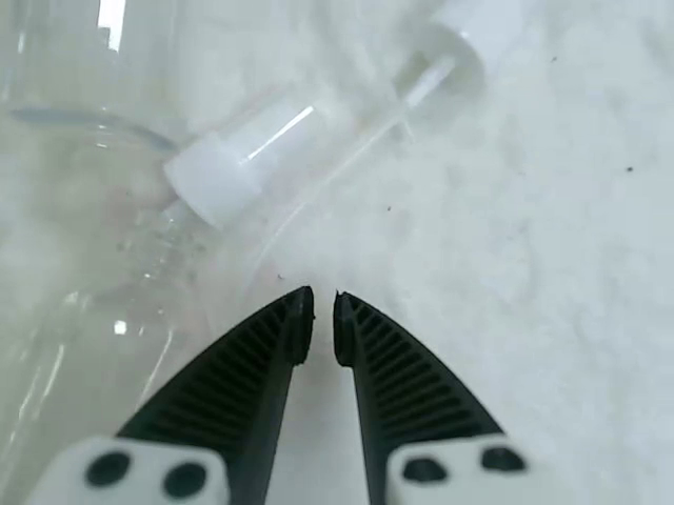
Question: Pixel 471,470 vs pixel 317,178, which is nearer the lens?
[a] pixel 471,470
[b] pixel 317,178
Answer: a

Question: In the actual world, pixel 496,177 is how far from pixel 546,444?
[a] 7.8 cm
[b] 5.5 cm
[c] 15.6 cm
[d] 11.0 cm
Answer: a

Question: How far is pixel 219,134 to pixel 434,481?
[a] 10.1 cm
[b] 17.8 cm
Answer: a

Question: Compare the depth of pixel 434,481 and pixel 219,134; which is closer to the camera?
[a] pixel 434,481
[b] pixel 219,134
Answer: a

